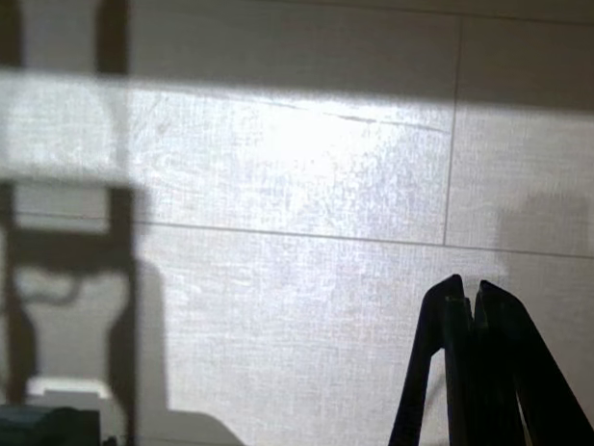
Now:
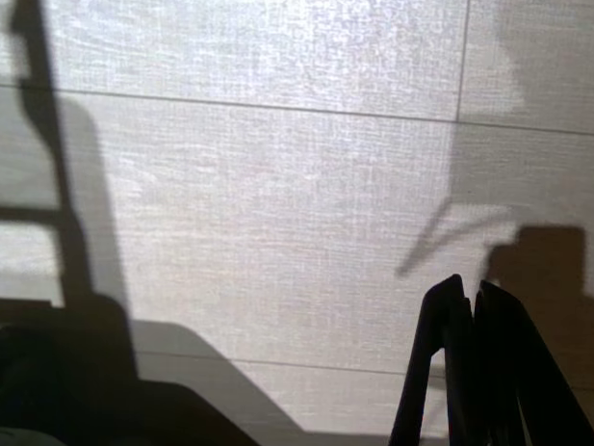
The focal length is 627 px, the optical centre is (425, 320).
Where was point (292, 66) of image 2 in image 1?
[316, 204]
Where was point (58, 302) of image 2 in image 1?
[104, 394]
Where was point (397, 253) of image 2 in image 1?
[396, 351]
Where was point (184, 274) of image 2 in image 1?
[216, 369]
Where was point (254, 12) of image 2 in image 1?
[290, 165]
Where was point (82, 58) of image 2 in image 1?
[154, 198]
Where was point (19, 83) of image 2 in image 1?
[103, 216]
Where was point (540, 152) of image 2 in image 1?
[510, 268]
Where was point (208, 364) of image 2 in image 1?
out of view
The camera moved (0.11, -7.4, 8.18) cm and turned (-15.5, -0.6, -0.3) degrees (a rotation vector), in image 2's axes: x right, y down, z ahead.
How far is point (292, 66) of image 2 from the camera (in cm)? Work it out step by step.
Match in image 1: (316, 204)
Lens distortion: small
With the camera's turn undone = (316, 204) rotated by (15.5, 0.6, 0.3) degrees = (314, 14)
Parallax in y = 14 - 66 = -52 px
Pixels from centre = 14 - 320 = -306 px
Depth = (focal length * move down - pixels from centre * move ahead) / parallax = (627 * (-7.4) - (-306) * 8.18) / (-52) = (-4639.8 - (-2503.08)) / (-52) = -2136.72 / (-52) = 41.1 cm
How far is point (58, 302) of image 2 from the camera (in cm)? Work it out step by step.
Match in image 1: (104, 394)
Lens distortion: small
With the camera's turn undone = (104, 394) rotated by (15.5, 0.6, 0.3) degrees = (111, 222)
Parallax in y = 222 - 302 = -80 px
Pixels from centre = 222 - 320 = -98 px
Depth = (focal length * move down - pixels from centre * move ahead) / parallax = (627 * (-7.4) - (-98) * 8.18) / (-80) = (-4639.8 - (-801.64)) / (-80) = -3838.16 / (-80) = 48.0 cm
